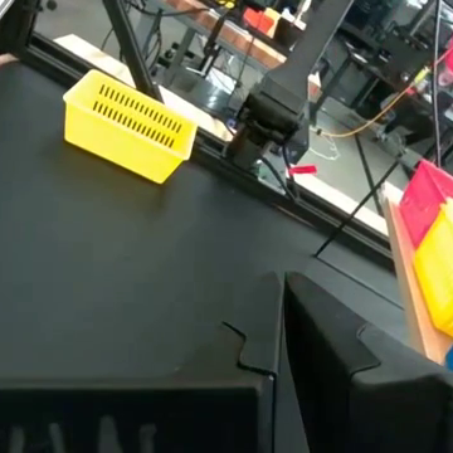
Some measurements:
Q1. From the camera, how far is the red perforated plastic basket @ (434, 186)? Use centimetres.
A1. 40.5 centimeters

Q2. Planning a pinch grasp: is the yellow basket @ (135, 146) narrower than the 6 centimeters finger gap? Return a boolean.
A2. false

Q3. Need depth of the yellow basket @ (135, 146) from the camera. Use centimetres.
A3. 49.3 centimeters

